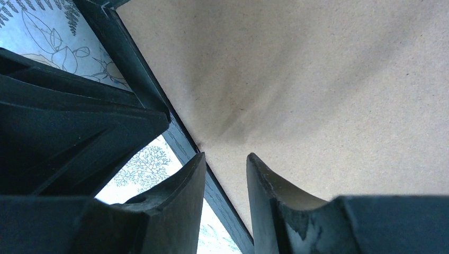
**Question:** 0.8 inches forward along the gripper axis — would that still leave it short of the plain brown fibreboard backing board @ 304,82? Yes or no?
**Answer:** Yes.

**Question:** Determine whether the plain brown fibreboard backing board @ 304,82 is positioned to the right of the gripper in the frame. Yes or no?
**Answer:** Yes.

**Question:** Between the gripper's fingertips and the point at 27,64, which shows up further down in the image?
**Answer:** The gripper's fingertips.

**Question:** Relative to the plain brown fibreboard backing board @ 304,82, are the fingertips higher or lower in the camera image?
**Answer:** Lower.

